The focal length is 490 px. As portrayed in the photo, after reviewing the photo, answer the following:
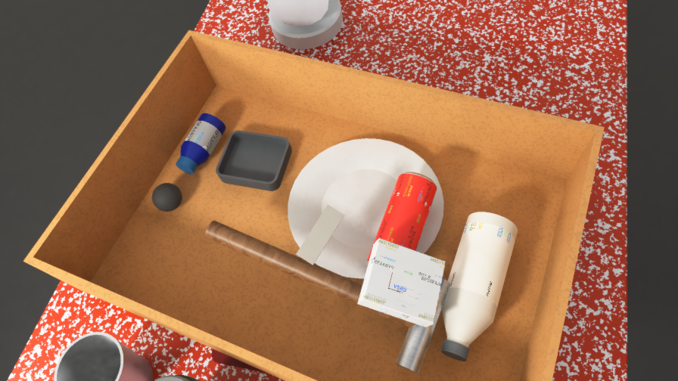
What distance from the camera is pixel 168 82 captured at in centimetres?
72.7

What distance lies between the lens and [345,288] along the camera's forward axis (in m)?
0.574

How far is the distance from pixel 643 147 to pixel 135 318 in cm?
147.8

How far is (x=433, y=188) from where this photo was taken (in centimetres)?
62.9

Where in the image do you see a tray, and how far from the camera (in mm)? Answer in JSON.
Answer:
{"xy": [254, 160], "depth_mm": 758}

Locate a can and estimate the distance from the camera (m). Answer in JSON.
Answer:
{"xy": [407, 210], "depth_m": 0.608}

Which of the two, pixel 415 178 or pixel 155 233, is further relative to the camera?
pixel 155 233

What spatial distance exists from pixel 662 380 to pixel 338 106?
106.3cm

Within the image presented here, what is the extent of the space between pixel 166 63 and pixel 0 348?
3.892ft

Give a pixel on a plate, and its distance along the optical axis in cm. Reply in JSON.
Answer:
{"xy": [359, 196], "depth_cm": 70.6}

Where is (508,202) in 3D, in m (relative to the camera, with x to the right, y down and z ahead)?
(0.237, 0.016, 0.679)

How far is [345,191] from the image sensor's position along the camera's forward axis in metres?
0.712

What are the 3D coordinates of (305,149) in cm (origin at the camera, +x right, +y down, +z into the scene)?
(-5.3, -6.5, 76.1)

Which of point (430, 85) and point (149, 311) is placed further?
point (430, 85)

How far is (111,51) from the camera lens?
76.48 inches

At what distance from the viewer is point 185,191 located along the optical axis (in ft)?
2.459

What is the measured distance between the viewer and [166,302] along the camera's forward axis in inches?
26.30

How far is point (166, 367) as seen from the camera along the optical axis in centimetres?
62.8

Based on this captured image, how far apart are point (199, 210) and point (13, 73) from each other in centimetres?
170.8

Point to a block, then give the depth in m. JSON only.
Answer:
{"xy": [320, 234], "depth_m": 0.584}

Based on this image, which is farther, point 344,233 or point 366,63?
point 366,63
